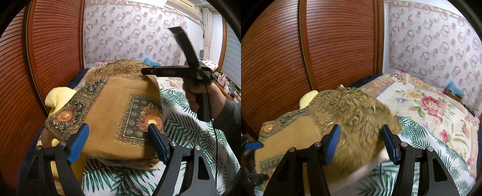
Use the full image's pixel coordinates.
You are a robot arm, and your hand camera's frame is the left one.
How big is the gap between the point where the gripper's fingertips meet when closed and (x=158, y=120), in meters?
0.065

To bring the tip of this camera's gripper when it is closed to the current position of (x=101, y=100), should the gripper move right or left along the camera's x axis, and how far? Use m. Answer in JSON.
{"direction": "left", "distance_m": 0.031}

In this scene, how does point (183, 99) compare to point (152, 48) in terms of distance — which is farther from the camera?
point (152, 48)

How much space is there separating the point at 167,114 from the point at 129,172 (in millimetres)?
179

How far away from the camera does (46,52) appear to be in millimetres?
433

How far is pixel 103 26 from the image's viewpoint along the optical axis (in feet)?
4.564

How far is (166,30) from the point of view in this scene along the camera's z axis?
129.5cm

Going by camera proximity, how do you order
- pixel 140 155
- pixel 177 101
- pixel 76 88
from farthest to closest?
1. pixel 76 88
2. pixel 177 101
3. pixel 140 155

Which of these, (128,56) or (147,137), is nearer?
(147,137)

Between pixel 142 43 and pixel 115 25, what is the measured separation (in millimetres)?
655

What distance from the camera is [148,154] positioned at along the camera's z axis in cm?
9.6

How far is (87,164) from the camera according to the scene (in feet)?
0.419

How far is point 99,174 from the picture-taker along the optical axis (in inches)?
4.63

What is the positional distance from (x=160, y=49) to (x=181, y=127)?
6.341ft

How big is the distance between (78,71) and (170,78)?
1.187 meters

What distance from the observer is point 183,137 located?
17.3 cm

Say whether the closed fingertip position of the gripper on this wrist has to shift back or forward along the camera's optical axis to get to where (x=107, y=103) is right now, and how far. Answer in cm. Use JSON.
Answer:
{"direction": "forward", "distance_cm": 3.2}

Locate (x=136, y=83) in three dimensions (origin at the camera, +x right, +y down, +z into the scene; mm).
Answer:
(40, -42, 208)

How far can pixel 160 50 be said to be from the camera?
1.602 meters

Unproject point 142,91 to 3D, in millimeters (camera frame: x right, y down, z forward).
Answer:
(49, -22, 187)

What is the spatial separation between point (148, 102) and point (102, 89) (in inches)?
3.80

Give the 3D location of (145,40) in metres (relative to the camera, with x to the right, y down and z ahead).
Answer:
(0.550, -1.217, 1.529)

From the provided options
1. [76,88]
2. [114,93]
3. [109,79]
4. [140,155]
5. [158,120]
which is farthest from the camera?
[76,88]

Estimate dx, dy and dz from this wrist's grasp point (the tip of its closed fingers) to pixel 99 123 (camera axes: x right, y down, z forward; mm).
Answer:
(-27, -4, 1)

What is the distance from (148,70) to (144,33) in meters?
1.841

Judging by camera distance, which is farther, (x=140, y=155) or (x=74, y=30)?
(x=74, y=30)

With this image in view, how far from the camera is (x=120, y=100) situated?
167mm
